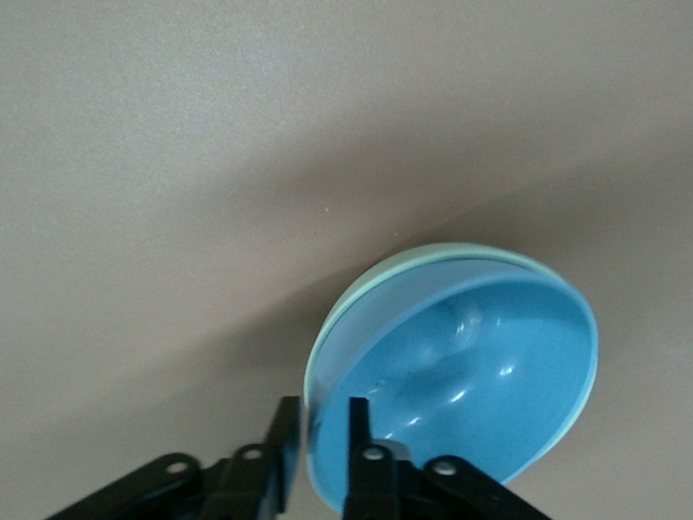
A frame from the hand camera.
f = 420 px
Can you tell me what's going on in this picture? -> A shiny blue bowl sits inside a pale green one against a plain, greyish-beige surface. Two black gripper fingers reach in from the bottom edge, on either side of the bowls' near rim. Soft shadows spread across the surface around the bowls.
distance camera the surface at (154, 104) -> 18.5cm
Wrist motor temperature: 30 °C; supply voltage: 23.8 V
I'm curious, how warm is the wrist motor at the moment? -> The wrist motor is at 30 °C.
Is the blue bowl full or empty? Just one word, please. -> Empty
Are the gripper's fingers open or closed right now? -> The gripper is open, with a clear gap between its two black fingers.
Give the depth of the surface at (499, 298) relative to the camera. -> 20.6cm
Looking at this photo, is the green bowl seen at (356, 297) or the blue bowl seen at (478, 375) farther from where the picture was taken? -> the blue bowl
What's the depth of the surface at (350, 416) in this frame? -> 14.5cm
